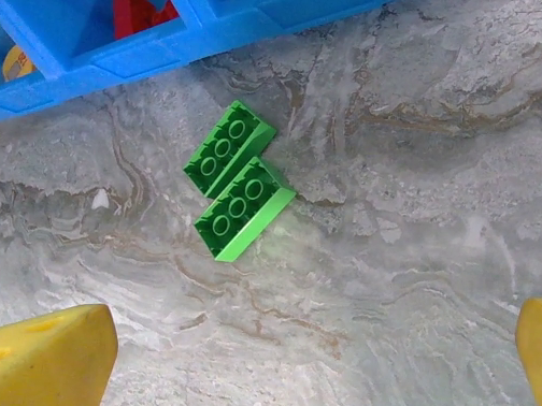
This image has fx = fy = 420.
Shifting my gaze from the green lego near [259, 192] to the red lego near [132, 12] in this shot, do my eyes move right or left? left
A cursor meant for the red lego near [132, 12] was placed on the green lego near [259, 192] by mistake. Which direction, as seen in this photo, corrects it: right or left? left
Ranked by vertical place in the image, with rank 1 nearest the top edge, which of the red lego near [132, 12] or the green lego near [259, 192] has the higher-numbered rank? the green lego
